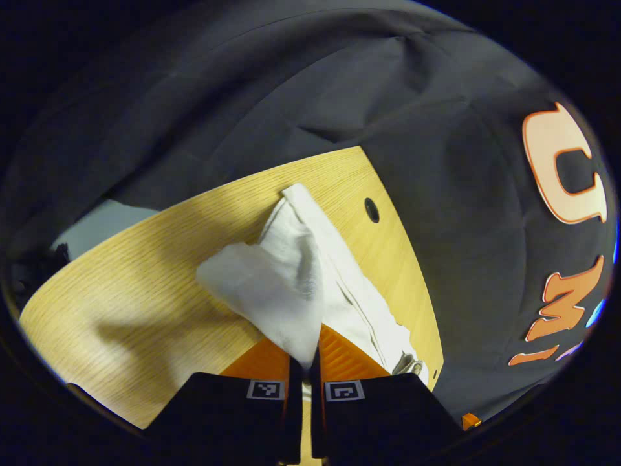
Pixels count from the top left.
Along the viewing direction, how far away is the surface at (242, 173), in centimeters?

46.6 centimeters, roughly.

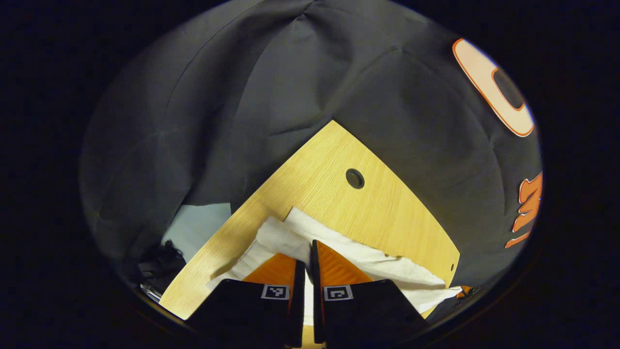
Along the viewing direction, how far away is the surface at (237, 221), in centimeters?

21.3 centimeters, roughly.

